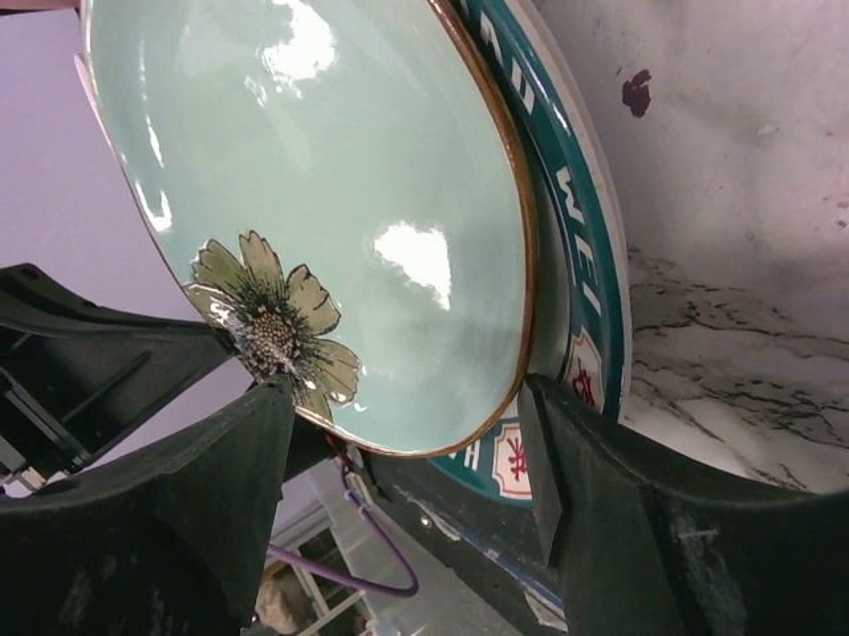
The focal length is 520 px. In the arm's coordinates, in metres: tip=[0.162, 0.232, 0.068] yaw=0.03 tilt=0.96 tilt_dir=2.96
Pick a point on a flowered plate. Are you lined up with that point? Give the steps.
Flowered plate: at (320, 151)
Going straight down, the gripper lands at: (470, 356)
Gap right in the picture ≈ -0.068 m
Gap up in the picture ≈ 0.046 m
Picture right, in the arm's axes = (cos(yaw), sin(yaw)) = (cos(0.03), sin(0.03)) = (1.000, 0.030)
Picture up, in the arm's axes = (-sin(yaw), cos(yaw)) = (-0.030, 1.000)
Move = gap right · picture right + gap up · picture up = -0.068 · (1.000, 0.030) + 0.046 · (-0.030, 1.000) = (-0.069, 0.044) m
Target = tip + move = (0.162, 0.232) + (-0.069, 0.044) = (0.093, 0.276) m
Length of the move = √((-0.069)² + 0.044²) = 0.082 m
Lined up (within 0.02 m)? 0.082 ≥ 0.02, so no
